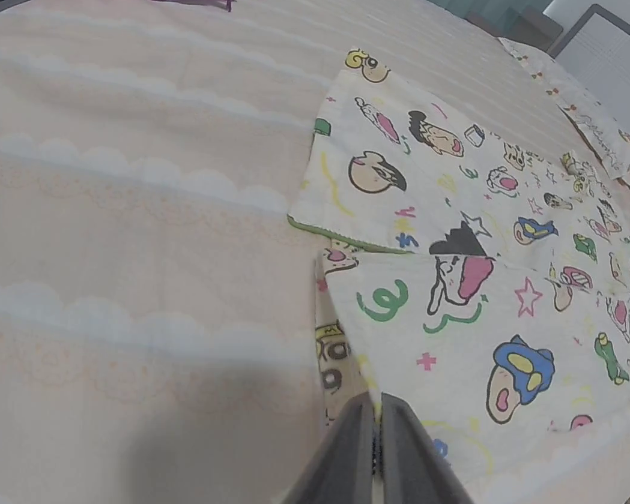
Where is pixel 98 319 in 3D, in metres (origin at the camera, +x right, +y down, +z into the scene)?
(-0.083, 0.026, 0.107)

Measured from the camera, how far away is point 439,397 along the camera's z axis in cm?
10.7

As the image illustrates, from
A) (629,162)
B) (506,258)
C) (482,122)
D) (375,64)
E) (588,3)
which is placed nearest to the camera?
(506,258)

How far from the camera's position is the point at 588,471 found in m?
0.125

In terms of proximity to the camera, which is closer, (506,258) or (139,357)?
(139,357)

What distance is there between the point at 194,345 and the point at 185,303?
0.018 m

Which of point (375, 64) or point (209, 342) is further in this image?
point (375, 64)

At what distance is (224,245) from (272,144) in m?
0.079

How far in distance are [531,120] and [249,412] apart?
644 mm

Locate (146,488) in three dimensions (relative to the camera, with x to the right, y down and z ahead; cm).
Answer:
(-5.8, 7.6, 8.3)

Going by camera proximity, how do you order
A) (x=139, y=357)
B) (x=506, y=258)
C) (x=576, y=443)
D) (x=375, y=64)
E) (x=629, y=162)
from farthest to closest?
(x=629, y=162) > (x=375, y=64) > (x=506, y=258) > (x=576, y=443) > (x=139, y=357)

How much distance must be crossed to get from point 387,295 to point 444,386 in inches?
1.72

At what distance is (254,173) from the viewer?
0.171 meters

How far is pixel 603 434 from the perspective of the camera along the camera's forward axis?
0.141 metres

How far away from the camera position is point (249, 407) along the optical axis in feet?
0.356

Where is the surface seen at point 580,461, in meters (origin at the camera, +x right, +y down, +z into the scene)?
(0.158, 0.137, 0.127)

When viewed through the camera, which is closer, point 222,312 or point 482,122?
point 222,312

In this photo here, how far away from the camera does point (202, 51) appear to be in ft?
0.724

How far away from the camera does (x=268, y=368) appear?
0.119 meters

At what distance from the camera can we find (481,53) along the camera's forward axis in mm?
667

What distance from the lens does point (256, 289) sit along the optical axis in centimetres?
13.5

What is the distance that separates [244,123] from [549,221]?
287mm

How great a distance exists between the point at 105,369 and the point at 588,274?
1.229 ft
